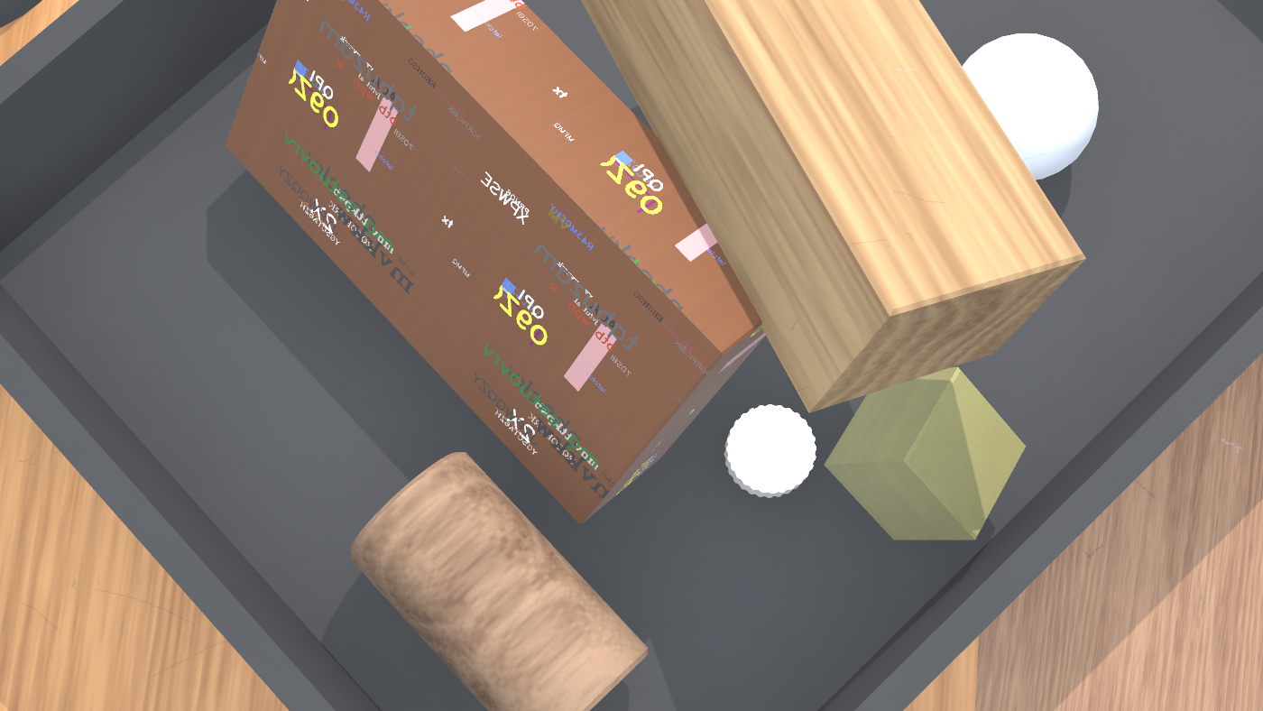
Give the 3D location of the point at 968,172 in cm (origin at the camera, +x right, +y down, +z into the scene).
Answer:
(8.5, -4.6, 41.2)

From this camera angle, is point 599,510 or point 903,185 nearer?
point 903,185

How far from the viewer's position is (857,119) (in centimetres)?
41.0

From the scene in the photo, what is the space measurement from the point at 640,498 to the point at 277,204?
0.495 ft

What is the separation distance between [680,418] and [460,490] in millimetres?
67

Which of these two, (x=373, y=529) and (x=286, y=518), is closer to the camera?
(x=373, y=529)

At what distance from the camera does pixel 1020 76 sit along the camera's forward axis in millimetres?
489

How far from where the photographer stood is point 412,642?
50.1cm

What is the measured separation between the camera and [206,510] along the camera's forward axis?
0.509 meters

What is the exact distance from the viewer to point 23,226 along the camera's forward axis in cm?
52.4

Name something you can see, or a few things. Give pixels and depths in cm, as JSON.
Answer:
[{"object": "cylinder", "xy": [493, 594], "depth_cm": 45.9}, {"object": "cube", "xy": [926, 457], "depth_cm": 46.1}]

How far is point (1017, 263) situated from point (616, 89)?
17.9 centimetres

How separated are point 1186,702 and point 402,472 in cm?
25.2

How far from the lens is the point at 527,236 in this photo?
1.449 feet

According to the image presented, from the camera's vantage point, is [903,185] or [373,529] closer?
[903,185]

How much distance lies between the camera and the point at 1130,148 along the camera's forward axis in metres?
0.532

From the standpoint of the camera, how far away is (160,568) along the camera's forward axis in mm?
509

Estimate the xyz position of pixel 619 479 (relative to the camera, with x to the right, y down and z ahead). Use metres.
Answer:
(-0.003, 0.035, 0.466)
